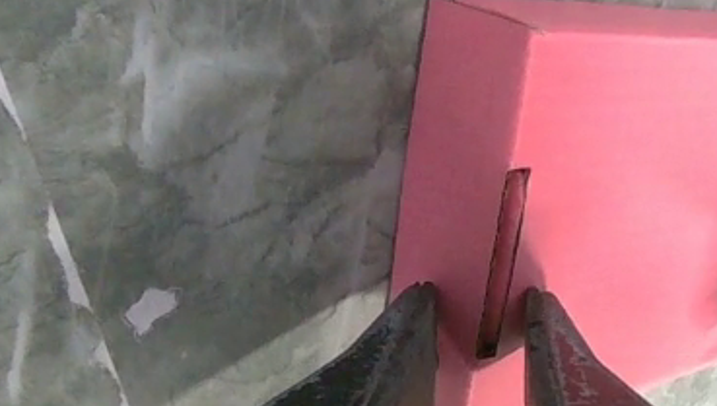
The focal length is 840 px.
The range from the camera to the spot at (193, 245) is 13.9 cm.
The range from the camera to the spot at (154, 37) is 12.3 cm.
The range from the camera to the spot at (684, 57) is 14.1 cm.
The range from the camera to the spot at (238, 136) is 13.6 cm.
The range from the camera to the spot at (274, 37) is 13.2 cm.
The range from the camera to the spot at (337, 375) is 10.3 cm.
